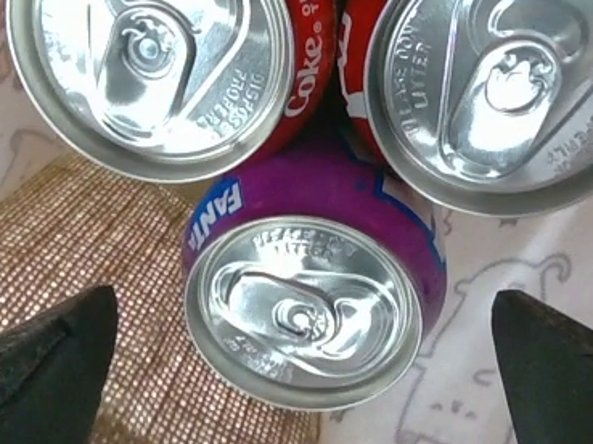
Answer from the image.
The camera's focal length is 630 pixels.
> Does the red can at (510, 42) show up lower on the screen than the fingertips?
No.
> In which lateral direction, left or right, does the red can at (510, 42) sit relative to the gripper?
Should be right.
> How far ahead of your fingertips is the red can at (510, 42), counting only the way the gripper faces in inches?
About 0.4 inches, forward only.
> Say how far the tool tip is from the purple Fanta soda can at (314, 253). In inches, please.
About 0.8 inches from the purple Fanta soda can at (314, 253).
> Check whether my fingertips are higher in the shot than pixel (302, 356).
Yes.
